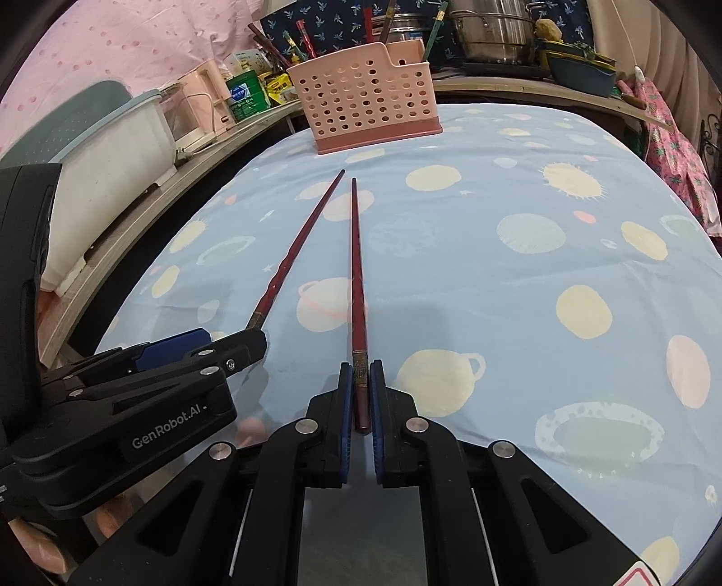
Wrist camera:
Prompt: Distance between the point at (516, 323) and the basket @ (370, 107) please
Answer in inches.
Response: roughly 13.0 in

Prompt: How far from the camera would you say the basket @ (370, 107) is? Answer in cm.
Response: Roughly 30.5 cm from the viewpoint.

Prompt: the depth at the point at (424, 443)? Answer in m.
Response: 0.070 m from the camera.

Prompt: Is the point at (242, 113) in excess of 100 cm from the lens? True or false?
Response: false

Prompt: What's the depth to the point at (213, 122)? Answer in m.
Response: I'd say 0.585 m.

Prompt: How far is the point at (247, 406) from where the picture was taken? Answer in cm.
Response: Looks like 13.5 cm.

